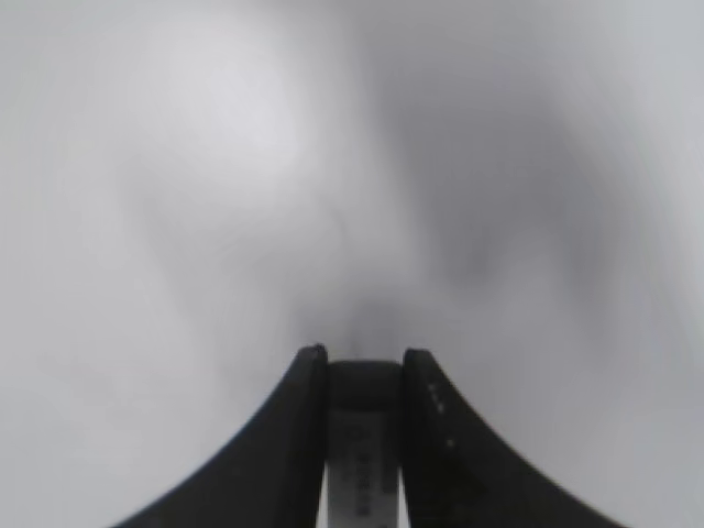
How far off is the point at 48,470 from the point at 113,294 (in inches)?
2.63

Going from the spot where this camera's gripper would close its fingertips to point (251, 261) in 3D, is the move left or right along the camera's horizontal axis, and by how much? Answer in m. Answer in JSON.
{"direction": "left", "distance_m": 0.031}

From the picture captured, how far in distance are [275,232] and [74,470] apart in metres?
0.103

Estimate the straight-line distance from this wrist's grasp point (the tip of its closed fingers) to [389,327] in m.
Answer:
0.039

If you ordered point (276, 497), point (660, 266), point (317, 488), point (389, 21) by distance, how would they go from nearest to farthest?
point (276, 497)
point (317, 488)
point (389, 21)
point (660, 266)

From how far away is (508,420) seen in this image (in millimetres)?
168

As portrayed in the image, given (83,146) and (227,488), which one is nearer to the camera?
(227,488)

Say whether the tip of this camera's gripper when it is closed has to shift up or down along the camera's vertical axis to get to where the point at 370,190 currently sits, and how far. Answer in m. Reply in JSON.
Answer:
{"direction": "up", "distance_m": 0.046}

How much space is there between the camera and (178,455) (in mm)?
172

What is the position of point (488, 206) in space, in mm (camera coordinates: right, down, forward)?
(37, -10, 147)

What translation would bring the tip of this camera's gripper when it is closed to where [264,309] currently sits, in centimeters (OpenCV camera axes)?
(-2.8, -1.3, 3.6)

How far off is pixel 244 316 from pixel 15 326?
0.066 metres

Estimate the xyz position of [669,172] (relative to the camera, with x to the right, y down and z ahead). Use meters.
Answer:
(0.083, -0.019, 0.144)

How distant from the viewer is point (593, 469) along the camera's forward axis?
0.174 m

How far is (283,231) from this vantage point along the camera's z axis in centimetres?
14.9

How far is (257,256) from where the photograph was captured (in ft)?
0.495

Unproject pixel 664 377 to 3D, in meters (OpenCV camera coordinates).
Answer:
(0.093, 0.040, 0.164)

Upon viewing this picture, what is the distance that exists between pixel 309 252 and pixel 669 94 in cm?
10.1

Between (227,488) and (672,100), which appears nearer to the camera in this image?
(227,488)

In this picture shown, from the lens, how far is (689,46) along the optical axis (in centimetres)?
13.4

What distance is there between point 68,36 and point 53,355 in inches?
3.53

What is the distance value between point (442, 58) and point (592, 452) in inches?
5.08

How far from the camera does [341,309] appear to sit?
0.156m

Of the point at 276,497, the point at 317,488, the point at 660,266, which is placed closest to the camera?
the point at 276,497

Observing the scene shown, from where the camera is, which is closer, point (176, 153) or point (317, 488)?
point (317, 488)

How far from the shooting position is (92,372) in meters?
0.162

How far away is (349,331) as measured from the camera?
15.8 cm
